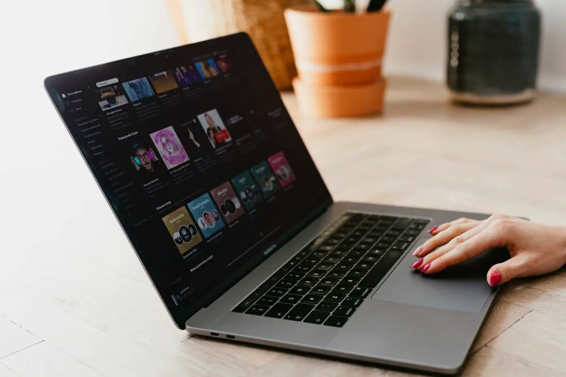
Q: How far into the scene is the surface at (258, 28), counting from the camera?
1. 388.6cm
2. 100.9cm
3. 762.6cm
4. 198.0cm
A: 4
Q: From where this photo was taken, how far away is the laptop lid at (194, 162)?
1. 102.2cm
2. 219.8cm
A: 1
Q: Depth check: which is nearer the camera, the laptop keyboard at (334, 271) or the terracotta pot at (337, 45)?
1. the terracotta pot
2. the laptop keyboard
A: 2
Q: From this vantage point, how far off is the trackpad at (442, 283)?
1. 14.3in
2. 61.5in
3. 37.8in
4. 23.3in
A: 3
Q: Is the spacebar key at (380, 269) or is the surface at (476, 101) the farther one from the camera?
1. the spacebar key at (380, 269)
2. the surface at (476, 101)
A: 2
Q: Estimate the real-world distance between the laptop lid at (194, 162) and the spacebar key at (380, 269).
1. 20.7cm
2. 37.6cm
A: 1
